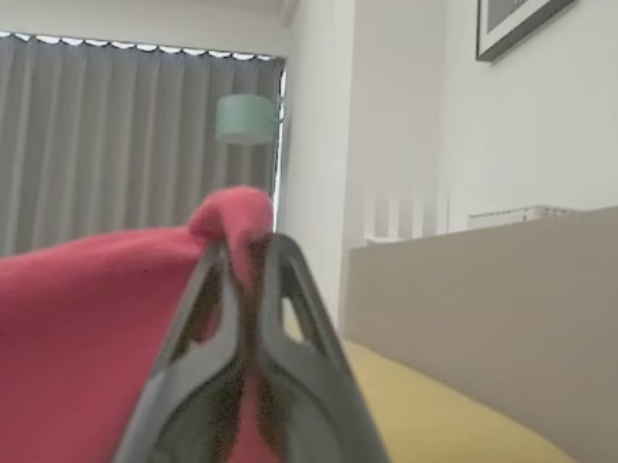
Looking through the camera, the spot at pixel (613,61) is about 1.18 meters away.
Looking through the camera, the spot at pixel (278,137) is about 3.91 meters away.
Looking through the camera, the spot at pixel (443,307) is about 1.14 meters away.
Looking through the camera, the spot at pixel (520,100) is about 1.52 meters away.
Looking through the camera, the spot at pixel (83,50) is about 3.81 meters away.
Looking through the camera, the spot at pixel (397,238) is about 1.95 meters away.
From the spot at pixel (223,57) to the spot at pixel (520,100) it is 2.71 meters.
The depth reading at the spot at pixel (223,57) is 3.94 meters.
